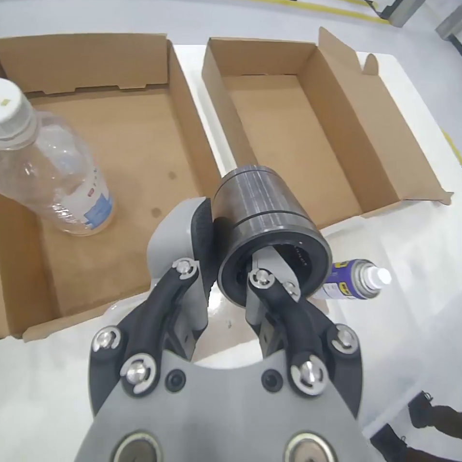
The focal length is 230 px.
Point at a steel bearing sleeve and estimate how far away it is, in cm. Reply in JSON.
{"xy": [264, 213], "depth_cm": 11.2}
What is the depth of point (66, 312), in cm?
24.1
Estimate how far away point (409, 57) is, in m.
2.279
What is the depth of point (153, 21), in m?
1.502
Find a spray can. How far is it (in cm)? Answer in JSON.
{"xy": [353, 281], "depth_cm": 24.0}
